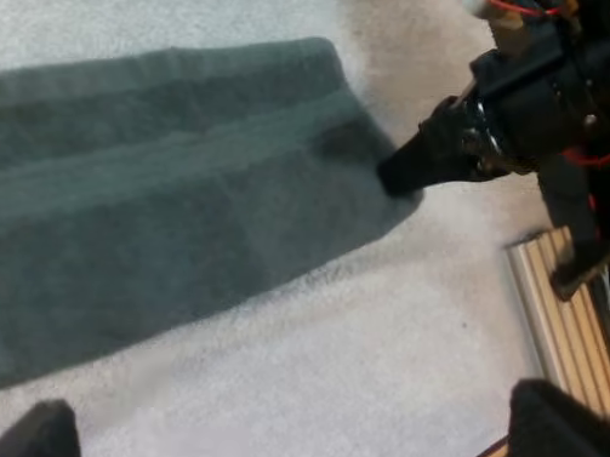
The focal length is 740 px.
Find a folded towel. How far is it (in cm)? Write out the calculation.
Location: (126, 199)
Opposite edges: (105, 61), (199, 317)
Apparent size = sqrt((199 - 105)^2 + (317 - 61)^2) = 273 px
Physical size: about 13.6 cm
Distance = focal length * physical size / apparent size = 740 * 13.6 / 273 = 36.9 cm
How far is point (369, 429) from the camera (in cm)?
44.0
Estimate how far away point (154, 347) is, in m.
0.356
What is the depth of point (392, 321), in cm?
47.6
